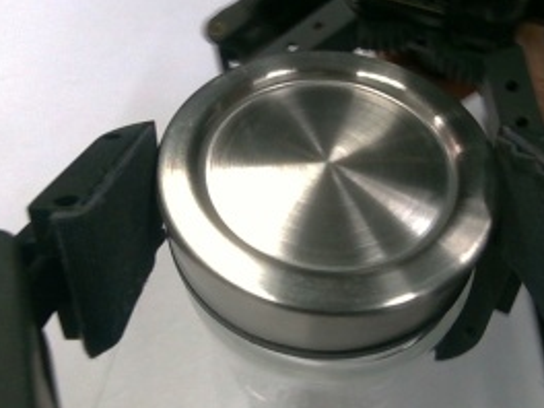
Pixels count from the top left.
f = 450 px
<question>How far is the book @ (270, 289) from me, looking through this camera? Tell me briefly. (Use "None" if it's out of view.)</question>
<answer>None</answer>
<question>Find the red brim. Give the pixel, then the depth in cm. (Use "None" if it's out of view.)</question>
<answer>None</answer>
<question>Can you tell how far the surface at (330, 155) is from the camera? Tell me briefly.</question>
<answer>About 9.5 centimeters.</answer>
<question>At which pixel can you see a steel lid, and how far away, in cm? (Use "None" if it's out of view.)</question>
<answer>(324, 194), 9.0 centimeters</answer>
